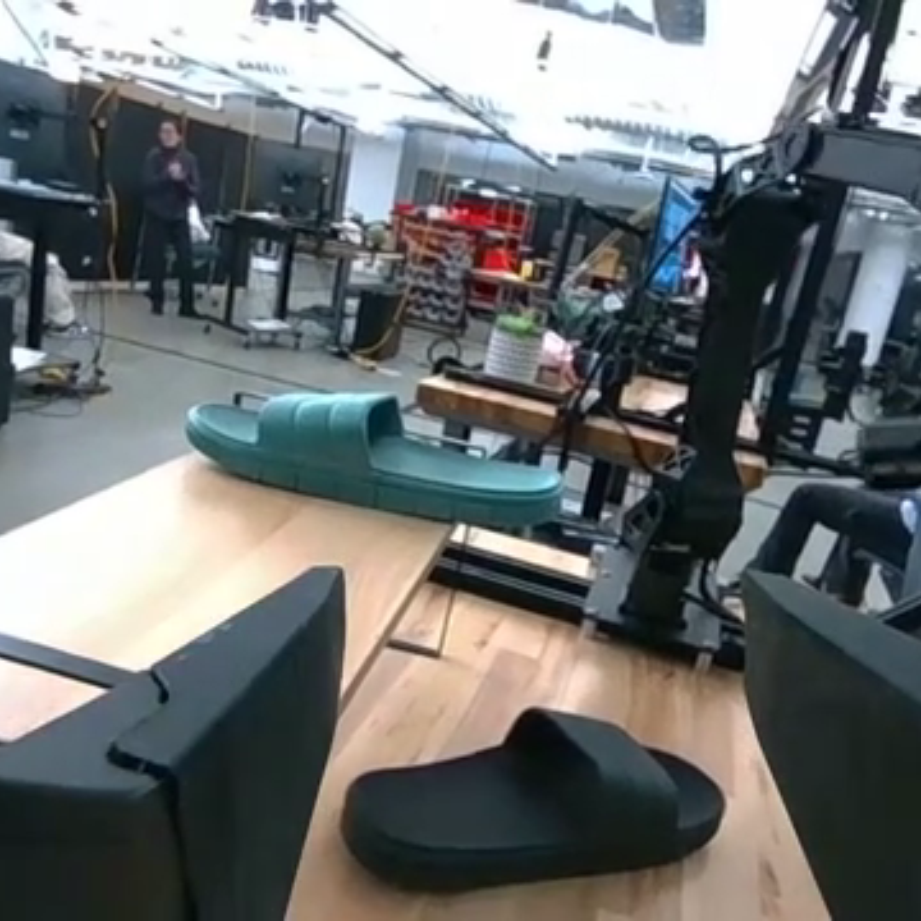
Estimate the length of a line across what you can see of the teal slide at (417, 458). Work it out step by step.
Real size ≈ 26.3 cm
Endpoints: (191, 413), (562, 487)
Size in pixels = sqrt((562 - 191)^2 + (487 - 413)^2) = 378 px
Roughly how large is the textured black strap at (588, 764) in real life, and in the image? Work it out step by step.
Real size ≈ 10.9 cm
Endpoints: (527, 712), (671, 835)
Size in pixels = sqrt((671 - 527)^2 + (835 - 712)^2) = 189 px
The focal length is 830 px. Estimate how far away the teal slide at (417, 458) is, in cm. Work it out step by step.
Distance = focal length * real size / size in pixels = 830 * 26.3 / 378 = 57.7 cm
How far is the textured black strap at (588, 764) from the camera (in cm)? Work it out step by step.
Distance = focal length * real size / size in pixels = 830 * 10.9 / 189 = 47.9 cm
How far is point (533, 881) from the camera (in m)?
0.462
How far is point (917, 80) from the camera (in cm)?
431.4
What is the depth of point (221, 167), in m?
5.058
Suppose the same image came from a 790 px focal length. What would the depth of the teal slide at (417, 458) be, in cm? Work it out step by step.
Distance = focal length * real size / size in pixels = 790 * 26.3 / 378 = 55.0 cm
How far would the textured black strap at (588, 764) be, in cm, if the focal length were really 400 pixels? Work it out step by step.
Distance = focal length * real size / size in pixels = 400 * 10.9 / 189 = 23.1 cm
